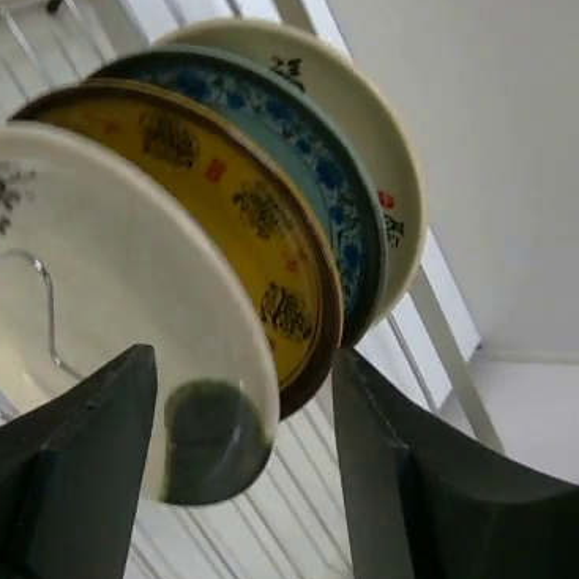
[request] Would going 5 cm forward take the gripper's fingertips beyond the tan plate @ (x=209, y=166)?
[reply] nope
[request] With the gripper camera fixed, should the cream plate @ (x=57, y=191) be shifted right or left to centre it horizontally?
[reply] right
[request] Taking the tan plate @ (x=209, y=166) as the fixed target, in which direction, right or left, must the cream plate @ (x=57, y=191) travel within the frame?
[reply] right
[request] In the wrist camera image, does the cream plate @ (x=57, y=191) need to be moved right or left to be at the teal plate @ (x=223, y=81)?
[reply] right
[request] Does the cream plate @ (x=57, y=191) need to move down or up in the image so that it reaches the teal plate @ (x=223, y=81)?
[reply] up
